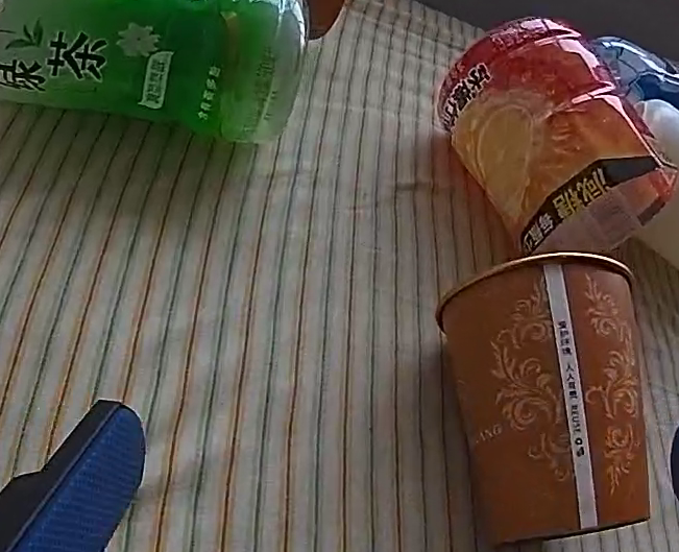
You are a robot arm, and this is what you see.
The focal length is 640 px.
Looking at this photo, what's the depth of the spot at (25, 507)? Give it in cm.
approx. 7.9cm

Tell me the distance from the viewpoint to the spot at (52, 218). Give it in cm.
approx. 21.2cm

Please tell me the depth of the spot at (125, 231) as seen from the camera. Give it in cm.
approx. 22.1cm

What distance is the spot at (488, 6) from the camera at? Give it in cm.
approx. 50.1cm

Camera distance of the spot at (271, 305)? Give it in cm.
approx. 22.6cm

